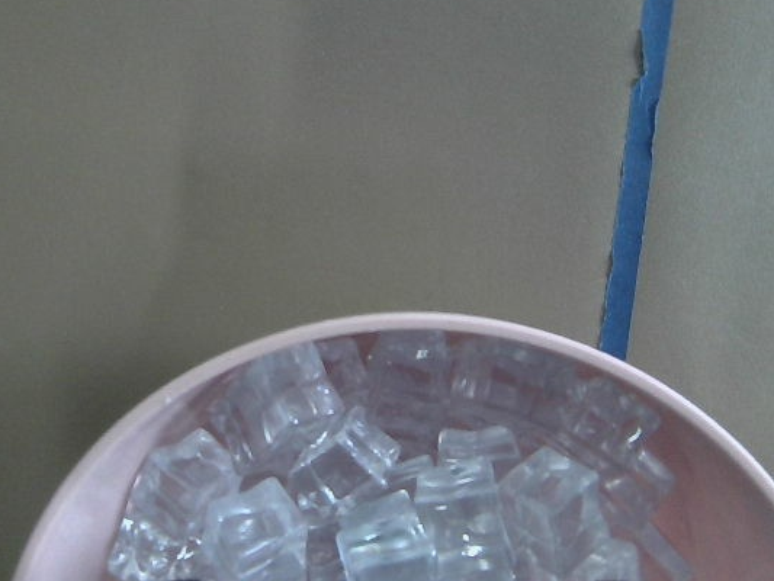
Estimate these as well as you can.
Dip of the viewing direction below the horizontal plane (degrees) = 80
